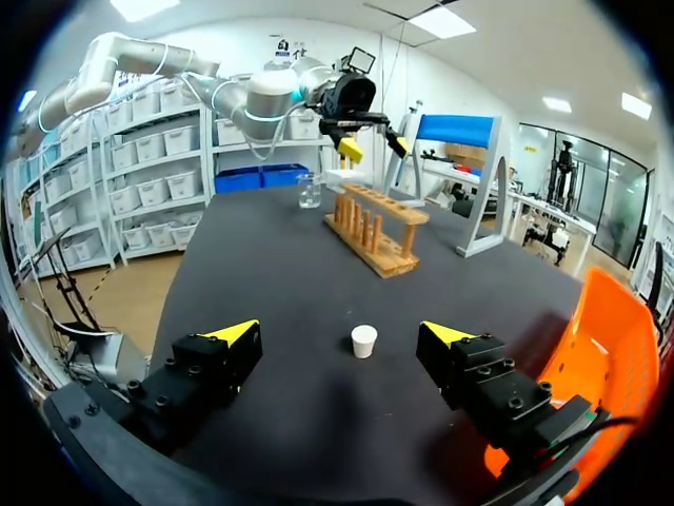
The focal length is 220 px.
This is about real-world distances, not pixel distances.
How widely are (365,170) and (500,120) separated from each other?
2.59 meters

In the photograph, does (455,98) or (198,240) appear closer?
(198,240)

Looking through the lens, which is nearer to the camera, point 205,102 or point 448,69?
point 205,102

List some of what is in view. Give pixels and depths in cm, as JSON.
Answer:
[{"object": "stopper", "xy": [364, 341], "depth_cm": 17.1}]

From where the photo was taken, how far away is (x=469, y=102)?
291.7 centimetres

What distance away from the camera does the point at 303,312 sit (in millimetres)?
236

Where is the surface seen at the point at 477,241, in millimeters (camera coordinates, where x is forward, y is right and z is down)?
(385, 271, -10)

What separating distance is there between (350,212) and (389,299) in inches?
7.24

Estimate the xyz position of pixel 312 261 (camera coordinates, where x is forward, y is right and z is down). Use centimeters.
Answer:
(33.5, -4.5, 2.3)

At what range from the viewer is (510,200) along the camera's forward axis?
143.2cm

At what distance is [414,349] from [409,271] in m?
0.14

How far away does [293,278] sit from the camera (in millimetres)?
294

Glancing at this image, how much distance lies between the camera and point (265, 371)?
16.3cm

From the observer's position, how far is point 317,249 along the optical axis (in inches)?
14.75

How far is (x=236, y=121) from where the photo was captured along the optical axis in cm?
44.0

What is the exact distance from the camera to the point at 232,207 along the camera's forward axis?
60.1 cm

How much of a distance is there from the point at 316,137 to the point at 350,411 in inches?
79.85

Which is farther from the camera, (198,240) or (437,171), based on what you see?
(437,171)
